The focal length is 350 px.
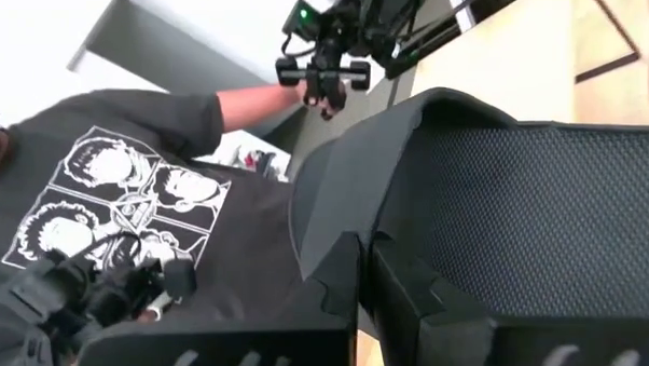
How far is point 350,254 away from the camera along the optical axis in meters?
0.086

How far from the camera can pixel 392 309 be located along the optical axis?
74 millimetres

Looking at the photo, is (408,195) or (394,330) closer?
(394,330)

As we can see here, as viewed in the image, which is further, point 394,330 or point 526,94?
point 526,94

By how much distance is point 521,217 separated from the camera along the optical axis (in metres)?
0.119

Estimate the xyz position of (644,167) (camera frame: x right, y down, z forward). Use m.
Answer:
(0.098, -0.005, 0.103)

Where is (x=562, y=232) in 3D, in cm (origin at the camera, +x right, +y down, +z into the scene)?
(7.8, 1.6, 11.1)

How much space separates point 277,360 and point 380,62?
84.7 centimetres

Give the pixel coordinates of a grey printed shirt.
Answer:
(123, 208)

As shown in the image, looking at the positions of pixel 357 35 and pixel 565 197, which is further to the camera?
pixel 357 35

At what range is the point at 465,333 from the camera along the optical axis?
43 mm

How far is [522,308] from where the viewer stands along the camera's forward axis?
112 millimetres

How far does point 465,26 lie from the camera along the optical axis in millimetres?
606

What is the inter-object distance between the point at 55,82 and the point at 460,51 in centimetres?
292.3

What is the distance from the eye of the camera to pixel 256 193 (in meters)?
0.790

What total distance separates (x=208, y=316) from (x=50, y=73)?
2.682 meters

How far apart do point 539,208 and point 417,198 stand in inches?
1.67

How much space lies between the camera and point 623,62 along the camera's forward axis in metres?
0.396
